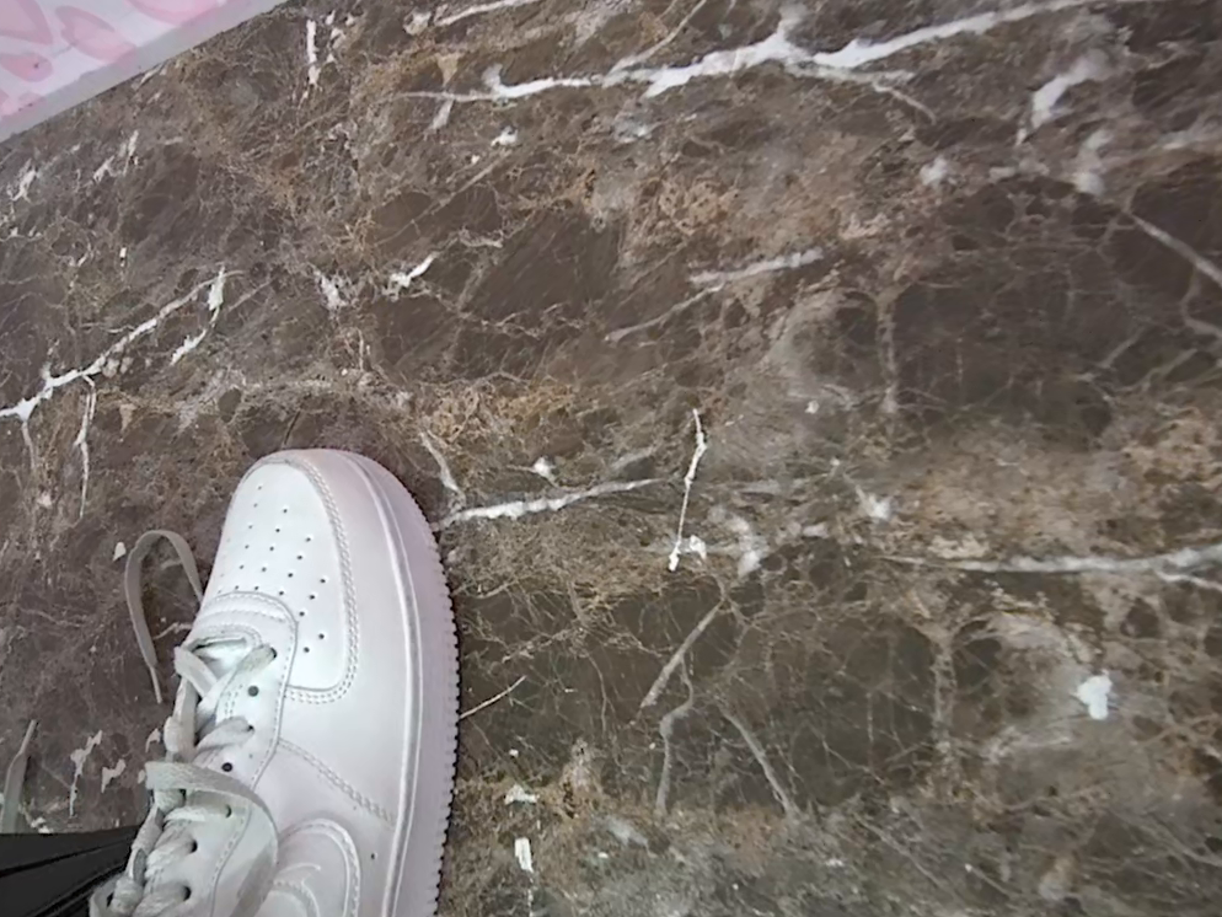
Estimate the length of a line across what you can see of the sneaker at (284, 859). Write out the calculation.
Real size ≈ 10.7 cm
Edge pixels: (132, 849), (438, 870)
Apparent size = √((438 - 132)² + (870 - 849)²) = 307 px
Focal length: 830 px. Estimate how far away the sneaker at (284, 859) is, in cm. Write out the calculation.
Depth = focal length · real size / apparent size = 830 · 10.7 / 307 = 28.9 cm
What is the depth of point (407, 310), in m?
0.378
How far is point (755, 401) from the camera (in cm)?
29.0
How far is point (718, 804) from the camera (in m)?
0.275
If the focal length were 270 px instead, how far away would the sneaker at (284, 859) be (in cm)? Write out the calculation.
Depth = focal length · real size / apparent size = 270 · 10.7 / 307 = 9.4 cm
